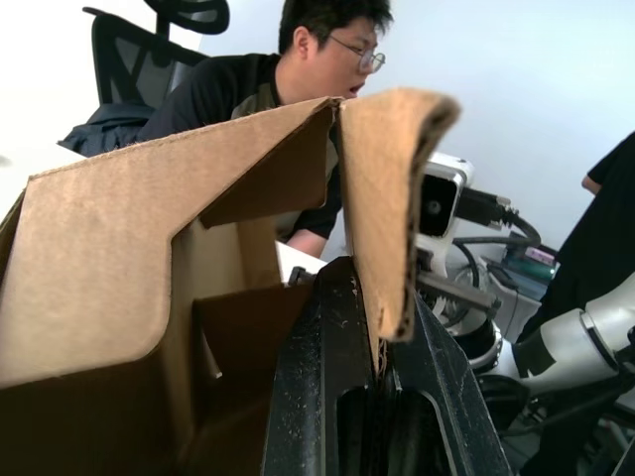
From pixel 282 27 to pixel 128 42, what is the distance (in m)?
0.41

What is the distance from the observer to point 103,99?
93.9cm

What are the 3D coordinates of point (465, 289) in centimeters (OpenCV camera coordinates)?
(8.2, 2.9, 21.5)

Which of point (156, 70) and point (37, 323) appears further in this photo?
point (156, 70)

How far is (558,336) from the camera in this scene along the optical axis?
0.35 meters

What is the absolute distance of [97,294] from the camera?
7.0 cm

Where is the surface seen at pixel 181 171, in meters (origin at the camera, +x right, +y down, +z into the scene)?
(-0.026, -0.013, 0.074)

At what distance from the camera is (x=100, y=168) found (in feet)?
0.26

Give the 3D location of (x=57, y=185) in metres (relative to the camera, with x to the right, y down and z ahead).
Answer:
(-0.055, -0.011, 0.082)

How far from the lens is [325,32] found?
821mm

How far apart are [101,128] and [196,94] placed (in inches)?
10.03

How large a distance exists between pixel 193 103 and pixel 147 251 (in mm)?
882

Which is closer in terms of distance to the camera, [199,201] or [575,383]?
[199,201]

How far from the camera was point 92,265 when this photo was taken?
0.237ft

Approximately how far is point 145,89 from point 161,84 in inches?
2.49

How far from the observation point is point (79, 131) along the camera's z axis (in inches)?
36.19

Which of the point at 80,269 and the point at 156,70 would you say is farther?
the point at 156,70

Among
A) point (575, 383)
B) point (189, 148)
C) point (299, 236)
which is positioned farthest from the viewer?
point (299, 236)

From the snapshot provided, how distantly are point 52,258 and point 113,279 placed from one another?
0.01 meters

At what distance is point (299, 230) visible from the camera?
97.2 centimetres

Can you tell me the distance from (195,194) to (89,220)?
23 mm

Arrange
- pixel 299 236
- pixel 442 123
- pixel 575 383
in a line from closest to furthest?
pixel 442 123, pixel 575 383, pixel 299 236

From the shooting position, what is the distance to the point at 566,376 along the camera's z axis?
34.3 cm
